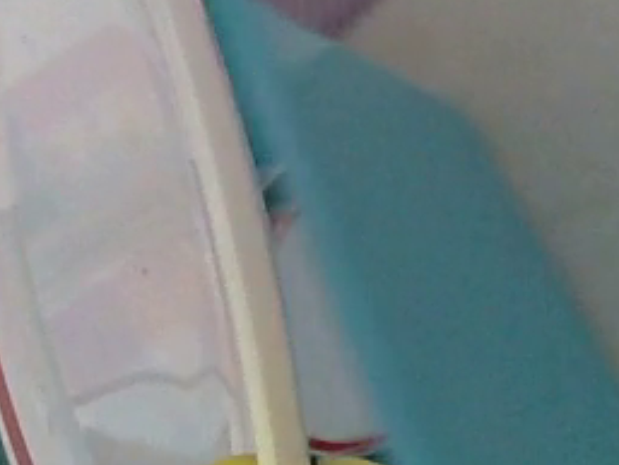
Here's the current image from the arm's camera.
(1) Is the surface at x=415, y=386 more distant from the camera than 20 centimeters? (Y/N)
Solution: Y.
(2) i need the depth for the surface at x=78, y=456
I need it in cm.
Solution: 19.4 centimeters.
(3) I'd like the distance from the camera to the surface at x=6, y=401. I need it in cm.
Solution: 21.2 centimeters.
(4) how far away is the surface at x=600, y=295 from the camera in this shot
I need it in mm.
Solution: 426 millimeters.
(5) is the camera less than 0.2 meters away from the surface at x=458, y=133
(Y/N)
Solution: N.
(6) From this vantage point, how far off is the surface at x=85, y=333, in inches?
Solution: 7.2 inches.
